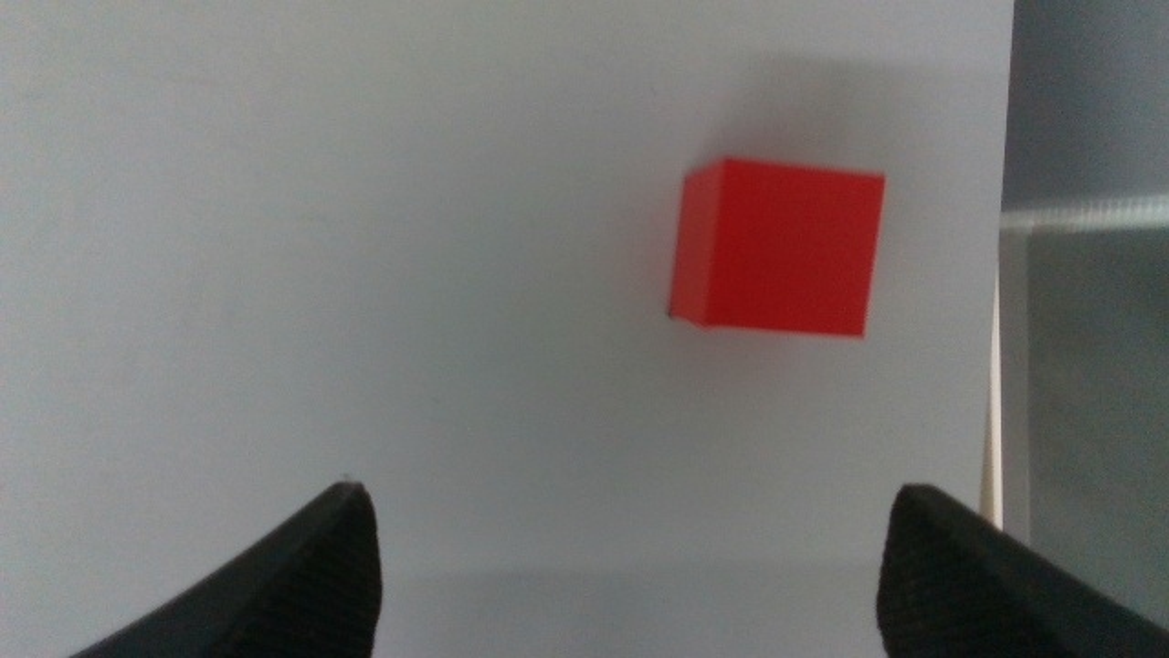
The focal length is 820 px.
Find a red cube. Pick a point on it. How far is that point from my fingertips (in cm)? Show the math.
Where the fingertips would meet: pixel (630, 547), depth ≈ 11.9 cm
Red cube: pixel (775, 247), depth ≈ 24.0 cm
Ahead = object depth - fingertip depth = 24.0 - 11.9 = 12.1 cm
Right of the fingertips ≈ 4.9 cm
Down from the fingertips ≈ -5.5 cm
Total distance = √(ahead² + right² + down²) = √(12.1² + 4.9² + (-5.5)²) = 14.2 cm
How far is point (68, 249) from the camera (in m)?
0.261
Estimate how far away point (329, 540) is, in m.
0.097
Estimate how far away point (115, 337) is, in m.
0.265
